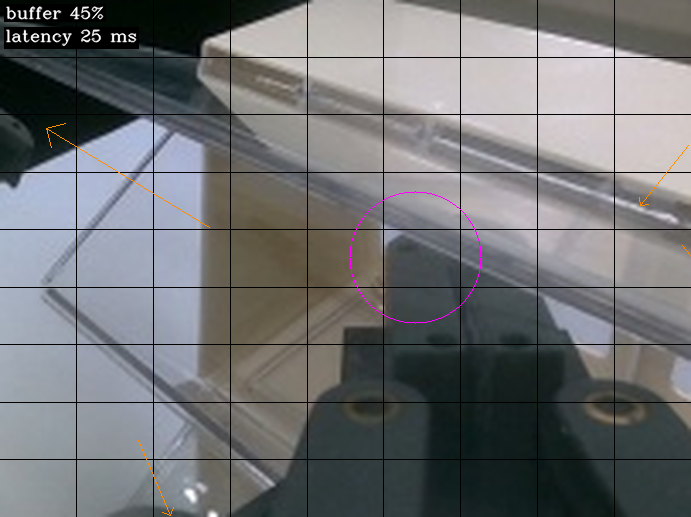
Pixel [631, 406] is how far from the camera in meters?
0.07 metres
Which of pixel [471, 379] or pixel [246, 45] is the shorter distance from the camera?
pixel [471, 379]
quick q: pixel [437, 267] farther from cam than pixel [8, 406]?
no
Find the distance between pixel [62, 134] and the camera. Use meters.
1.36 metres
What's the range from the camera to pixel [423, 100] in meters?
0.19 metres
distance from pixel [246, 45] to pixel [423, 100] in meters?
0.07 metres
